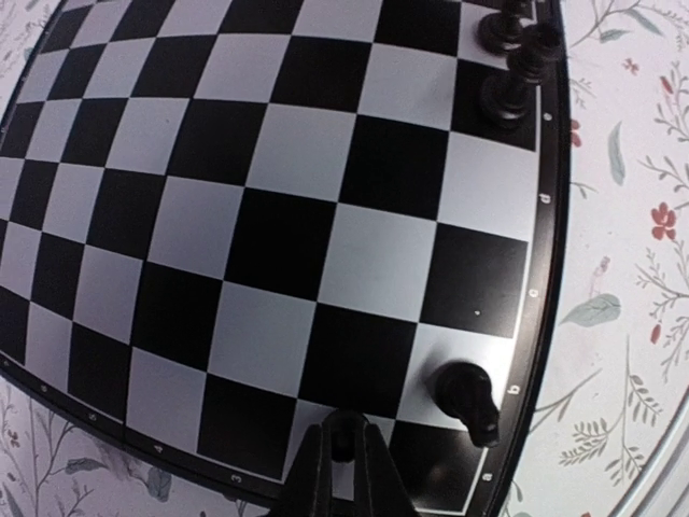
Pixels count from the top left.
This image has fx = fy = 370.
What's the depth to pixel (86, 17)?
Around 0.138 metres.
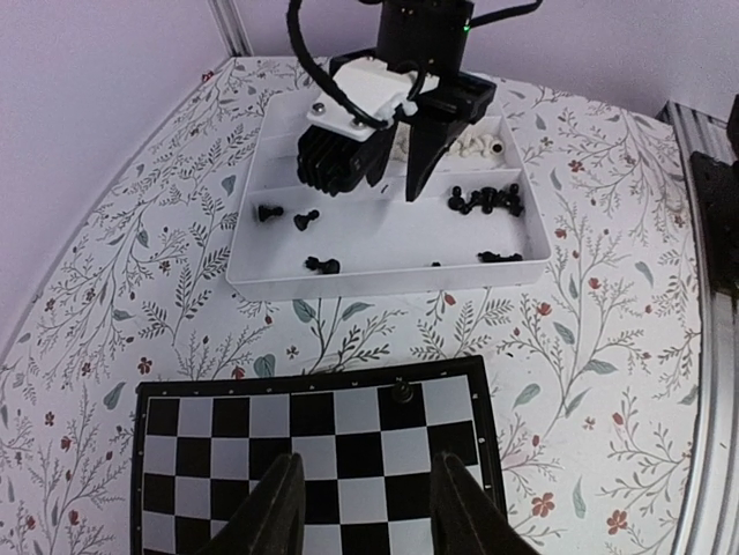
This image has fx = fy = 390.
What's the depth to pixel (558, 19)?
Around 0.406 metres.
